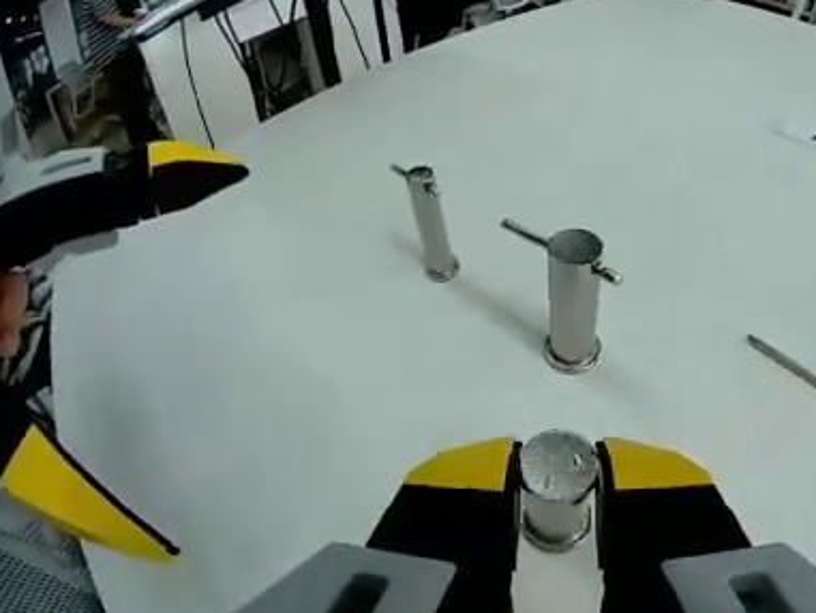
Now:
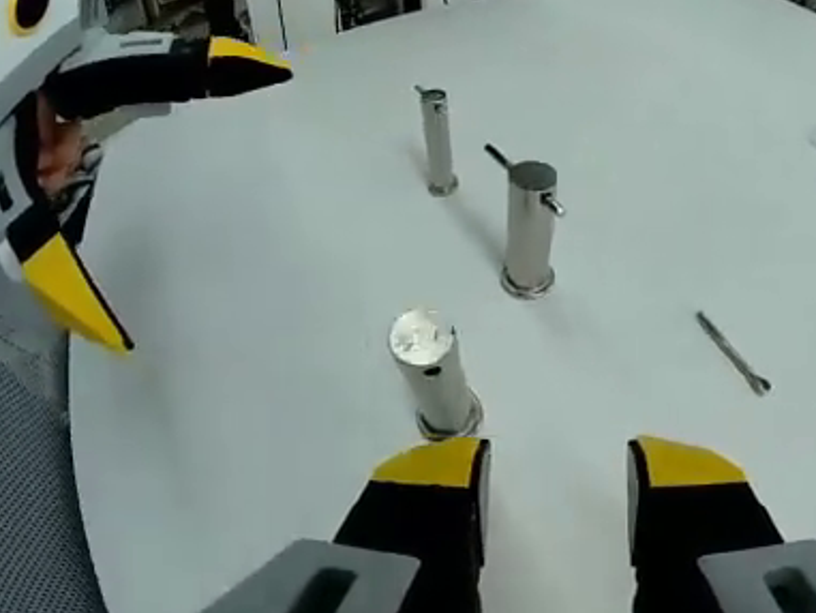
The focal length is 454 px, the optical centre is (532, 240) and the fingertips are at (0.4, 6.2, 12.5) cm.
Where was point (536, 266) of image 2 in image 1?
[584, 338]
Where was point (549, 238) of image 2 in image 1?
[595, 308]
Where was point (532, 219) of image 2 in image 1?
[578, 292]
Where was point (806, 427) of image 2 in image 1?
out of view
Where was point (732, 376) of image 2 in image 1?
[797, 386]
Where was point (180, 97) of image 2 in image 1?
[127, 221]
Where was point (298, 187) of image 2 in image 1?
[283, 301]
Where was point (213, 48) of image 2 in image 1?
[152, 155]
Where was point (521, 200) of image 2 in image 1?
[565, 274]
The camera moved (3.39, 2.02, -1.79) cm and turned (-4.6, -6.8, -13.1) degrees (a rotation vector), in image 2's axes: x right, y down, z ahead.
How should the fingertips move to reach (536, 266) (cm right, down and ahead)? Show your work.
Match in image 1: (584, 338)
Lens distortion: small
Without the rotation = (584, 338) rotated by (4.6, 6.8, 13.1) degrees = (618, 317)
Disparity in x = 618 - 536 = 82 px
Pixels from centre = 618 - 532 = 86 px
Depth = (focal length * move right - pixels from centre * move ahead) / disparity = (454 * 3.39 - 86 * (-1.79)) / 82 = (1539.06 - (-153.94)) / 82 = 1693 / 82 = 20.6 cm
Right of the camera = (x - centre x) * depth / focal length = (536 - 532) * 20.6 / 454 = 0.2 cm
Down from the camera = (y - centre y) * depth / focal length = (266 - 240) * 20.6 / 454 = 1.2 cm
Offset = (right, down, depth) - fingertips = (0.2, 1.2, 20.6) - (0.4, 6.2, 12.5) = (-0.2, -5.0, 8.1) cm
Would the fingertips close on that exact spot? no
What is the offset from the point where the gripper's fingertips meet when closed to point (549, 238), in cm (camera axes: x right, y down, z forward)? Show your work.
Match in image 1: (595, 308)
Lens distortion: small
Without the rotation = (595, 308) rotated by (4.6, 6.8, 13.1) degrees = (636, 291)
Disparity in x = 636 - 549 = 87 px
Pixels from centre = 636 - 532 = 104 px
Depth = (focal length * move right - pixels from centre * move ahead) / disparity = (454 * 3.39 - 104 * (-1.79)) / 87 = (1539.06 - (-186.16)) / 87 = 1725.22 / 87 = 19.8 cm
Right of the camera = (x - centre x) * depth / focal length = (549 - 532) * 19.8 / 454 = 0.7 cm
Down from the camera = (y - centre y) * depth / focal length = (238 - 240) * 19.8 / 454 = -0.1 cm
Offset = (right, down, depth) - fingertips = (0.7, -0.1, 19.8) - (0.4, 6.2, 12.5) = (0.3, -6.3, 7.3) cm
Would the fingertips close on that exact spot? no
